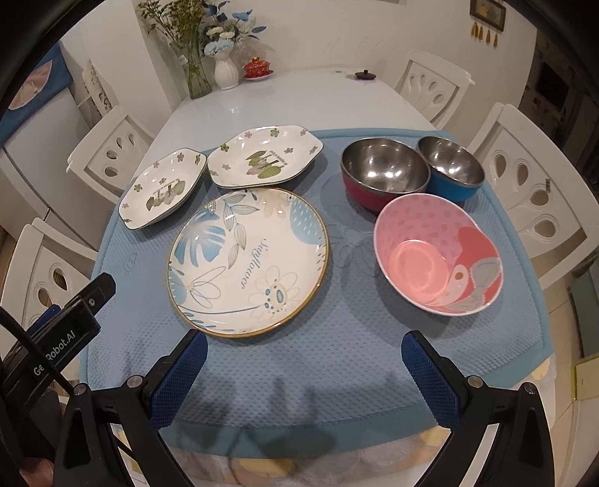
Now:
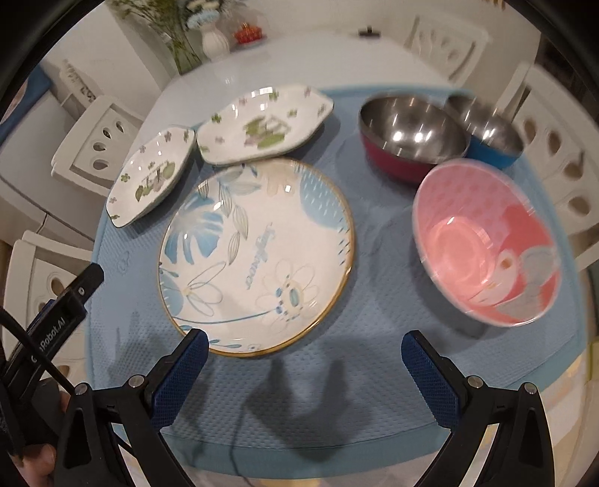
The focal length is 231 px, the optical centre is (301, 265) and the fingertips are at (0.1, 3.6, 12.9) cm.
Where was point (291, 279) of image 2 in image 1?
[278, 282]
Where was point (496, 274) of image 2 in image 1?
[451, 284]
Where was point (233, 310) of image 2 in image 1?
[228, 304]
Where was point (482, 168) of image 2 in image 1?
[437, 198]
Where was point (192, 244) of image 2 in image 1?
[198, 250]
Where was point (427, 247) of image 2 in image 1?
[388, 262]
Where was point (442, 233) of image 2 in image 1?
[403, 252]
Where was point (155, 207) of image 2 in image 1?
[165, 217]
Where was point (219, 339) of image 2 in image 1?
[216, 325]
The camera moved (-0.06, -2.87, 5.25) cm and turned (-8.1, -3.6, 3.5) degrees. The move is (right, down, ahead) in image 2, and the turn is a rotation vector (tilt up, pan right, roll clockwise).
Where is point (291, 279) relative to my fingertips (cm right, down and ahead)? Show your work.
Same point in image 1: (278, 282)
Lens distortion: small
With the camera's turn undone = (278, 282) rotated by (8.1, 3.6, -3.5) degrees = (293, 250)
Parallax in y = 250 - 279 = -29 px
Pixels from centre = 250 - 265 = -15 px
Depth = (focal length * move down - pixels from centre * move ahead) / parallax = (231 * (-2.87) - (-15) * 5.25) / (-29) = (-662.97 - (-78.75)) / (-29) = -584.22 / (-29) = 20.1 cm
Right of the camera = (x - centre x) * depth / focal length = (291 - 301) * 20.1 / 231 = -0.9 cm
Down from the camera = (y - centre y) * depth / focal length = (279 - 265) * 20.1 / 231 = 1.2 cm
Offset = (right, down, depth) - fingertips = (-0.9, 1.2, 20.1) - (0.1, 3.6, 12.9) = (-1.0, -2.4, 7.2) cm
Would closing now pinch that exact spot? no
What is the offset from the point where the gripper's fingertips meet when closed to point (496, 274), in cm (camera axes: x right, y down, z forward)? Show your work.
Same point in image 1: (451, 284)
Lens distortion: noticeable, but triangulation still works here
With the camera's turn undone = (451, 284) rotated by (8.1, 3.6, -3.5) degrees = (473, 241)
Parallax in y = 241 - 274 = -33 px
Pixels from centre = 241 - 265 = -24 px
Depth = (focal length * move down - pixels from centre * move ahead) / parallax = (231 * (-2.87) - (-24) * 5.25) / (-33) = (-662.97 - (-126)) / (-33) = -536.97 / (-33) = 16.3 cm
Right of the camera: about 18.8 cm
Down from the camera: about 0.9 cm
Offset = (right, down, depth) - fingertips = (18.8, 0.9, 16.3) - (0.1, 3.6, 12.9) = (18.7, -2.7, 3.4) cm
Would closing now pinch that exact spot? no
